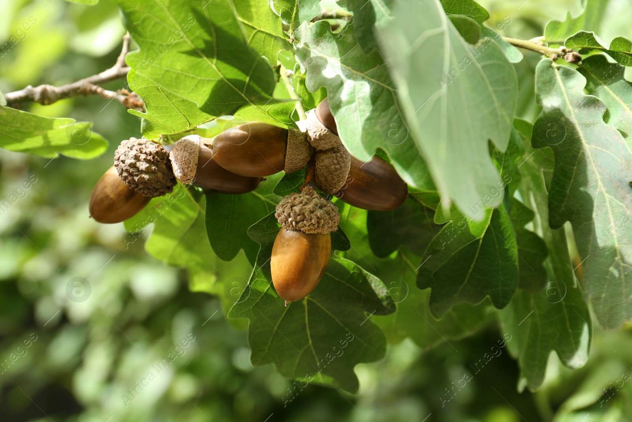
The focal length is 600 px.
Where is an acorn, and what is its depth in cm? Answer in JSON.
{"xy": [301, 243], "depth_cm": 15.8}
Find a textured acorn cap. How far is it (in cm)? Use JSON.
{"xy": [307, 212], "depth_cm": 15.8}
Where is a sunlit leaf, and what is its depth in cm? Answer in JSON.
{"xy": [313, 319], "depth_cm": 19.1}
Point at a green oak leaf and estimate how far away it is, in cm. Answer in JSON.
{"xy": [559, 295], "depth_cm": 19.5}
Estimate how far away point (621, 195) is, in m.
0.167
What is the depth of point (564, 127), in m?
0.172
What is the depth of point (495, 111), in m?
0.137
